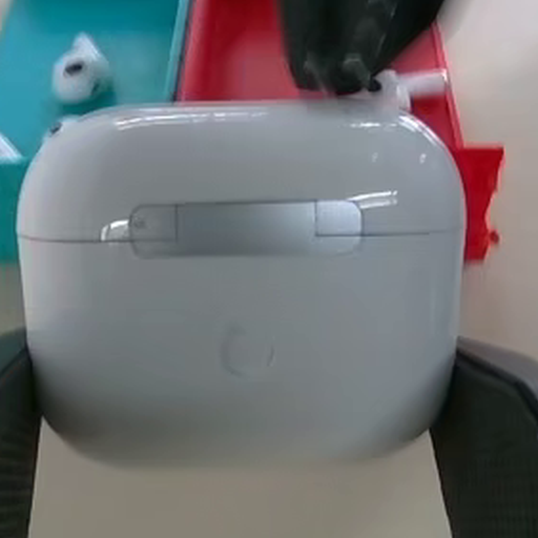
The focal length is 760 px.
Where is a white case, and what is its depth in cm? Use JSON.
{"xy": [243, 287], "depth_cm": 8.5}
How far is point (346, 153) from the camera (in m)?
0.082
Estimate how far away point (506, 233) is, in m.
0.220
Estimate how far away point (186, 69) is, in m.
0.241
